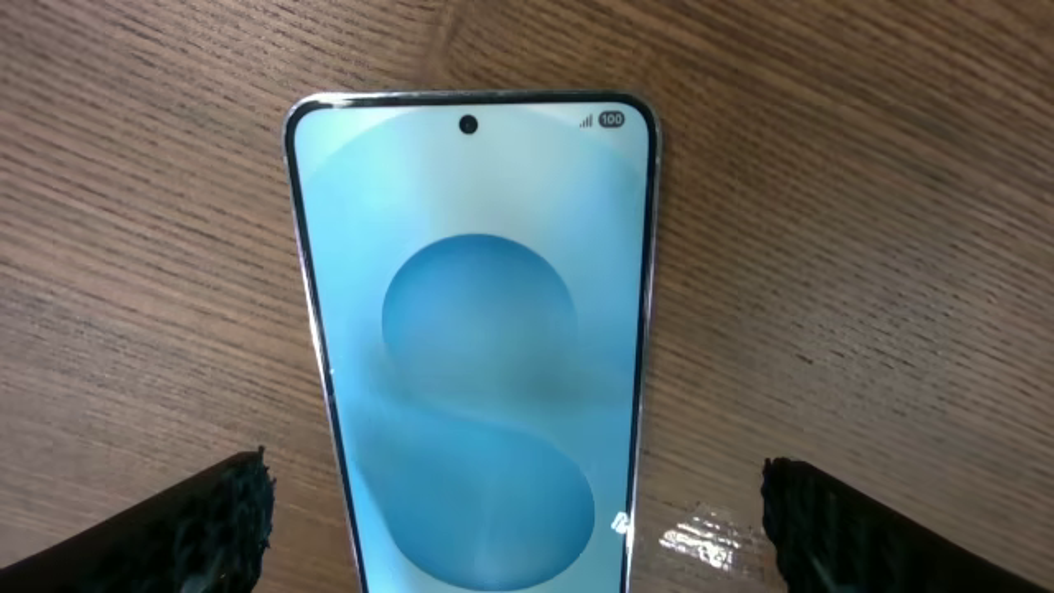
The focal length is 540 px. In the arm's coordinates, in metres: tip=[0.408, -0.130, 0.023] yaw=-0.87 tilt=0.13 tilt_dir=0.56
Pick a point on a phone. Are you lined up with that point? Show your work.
Phone: pixel (473, 195)
Where the gripper would land: (521, 408)
Error right in the picture ≈ -0.010 m
Error up in the picture ≈ 0.047 m
Picture right, in the arm's axes = (cos(yaw), sin(yaw)) = (cos(-0.87), sin(-0.87)) = (0.645, -0.764)
Picture up, in the arm's axes = (-sin(yaw), cos(yaw)) = (0.764, 0.645)
Move = error right × picture right + error up × picture up = -0.010 × (0.645, -0.764) + 0.047 × (0.764, 0.645) = (0.029, 0.038) m
New position = tip + move = (0.408, -0.130) + (0.029, 0.038) = (0.437, -0.092) m
Distance to move = √(0.029² + 0.038²) = 0.048 m
Lined up (within 0.02 m)? 0.048 ≥ 0.02, so no
